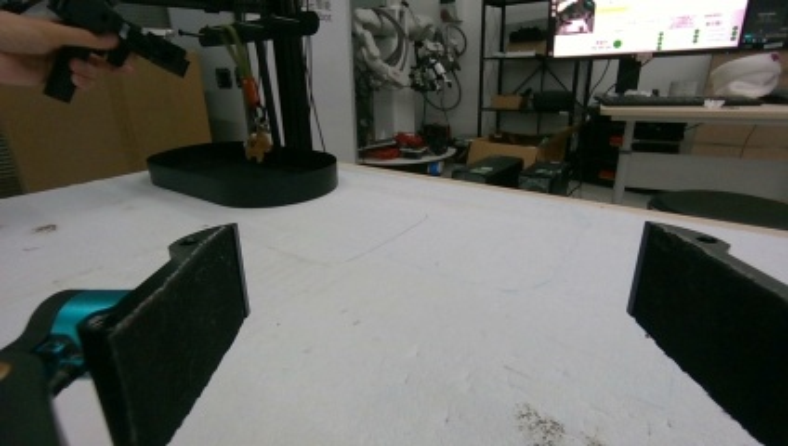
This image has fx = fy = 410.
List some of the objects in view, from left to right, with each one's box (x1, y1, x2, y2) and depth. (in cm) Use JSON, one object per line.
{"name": "cardboard box", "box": [0, 54, 210, 191], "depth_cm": 154.9}
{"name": "cardboard box", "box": [466, 138, 539, 167], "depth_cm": 268.6}
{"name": "cardboard box", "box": [487, 125, 580, 162], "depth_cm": 250.6}
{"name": "cardboard box", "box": [491, 95, 526, 110], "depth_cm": 299.9}
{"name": "cardboard box", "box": [506, 41, 546, 56], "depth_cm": 278.7}
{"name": "large display screen", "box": [548, 0, 747, 58], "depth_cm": 148.6}
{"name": "black metal stand", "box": [615, 58, 641, 93], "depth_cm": 153.1}
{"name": "black round stool", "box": [649, 190, 788, 230], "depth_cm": 91.0}
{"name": "white helmet", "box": [710, 52, 782, 98], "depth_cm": 129.4}

